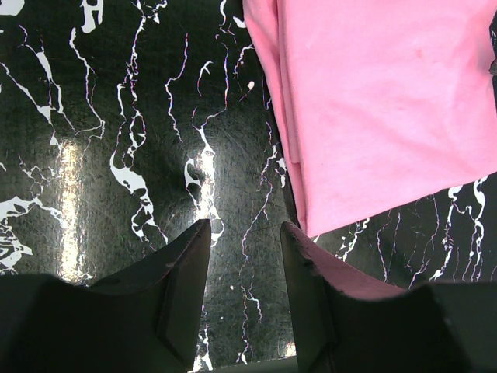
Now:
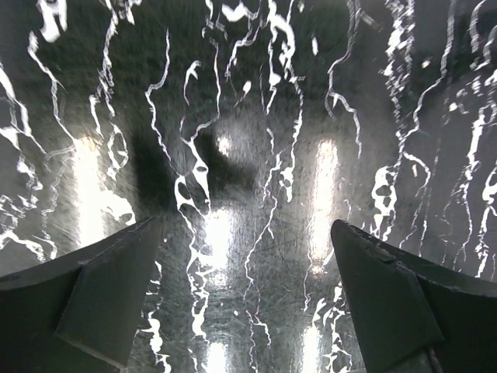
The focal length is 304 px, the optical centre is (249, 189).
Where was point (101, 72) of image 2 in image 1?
[128, 62]
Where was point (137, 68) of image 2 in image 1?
[159, 62]
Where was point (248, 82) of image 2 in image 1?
[252, 81]
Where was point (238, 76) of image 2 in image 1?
[243, 75]
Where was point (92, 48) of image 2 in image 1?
[123, 42]
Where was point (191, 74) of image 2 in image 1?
[204, 70]
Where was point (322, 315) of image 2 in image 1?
hidden
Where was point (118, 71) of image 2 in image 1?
[143, 63]
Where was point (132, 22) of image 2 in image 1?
[157, 22]
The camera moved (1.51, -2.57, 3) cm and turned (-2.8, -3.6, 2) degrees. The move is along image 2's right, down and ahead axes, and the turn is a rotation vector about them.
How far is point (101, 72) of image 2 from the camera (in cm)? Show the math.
In image 1: (128, 62)
Lens distortion: small
Without the rotation = (128, 62) rotated by (2.8, 3.6, -2) degrees = (143, 51)
Shift in x = 143 - 101 = 42 px
Pixels from centre = 143 - 249 = -106 px
Depth = (focal length * move right - pixels from centre * move ahead) / shift = (304 * 1.51 - (-106) * 3) / 42 = (459.04 - (-318)) / 42 = 777.04 / 42 = 18.5 cm
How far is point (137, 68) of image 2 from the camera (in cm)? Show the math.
In image 1: (159, 62)
Lens distortion: small
Without the rotation = (159, 62) rotated by (2.8, 3.6, -2) degrees = (173, 49)
Shift in x = 173 - 137 = 36 px
Pixels from centre = 173 - 249 = -76 px
Depth = (focal length * move right - pixels from centre * move ahead) / shift = (304 * 1.51 - (-76) * 3) / 36 = (459.04 - (-228)) / 36 = 687.04 / 36 = 19.1 cm
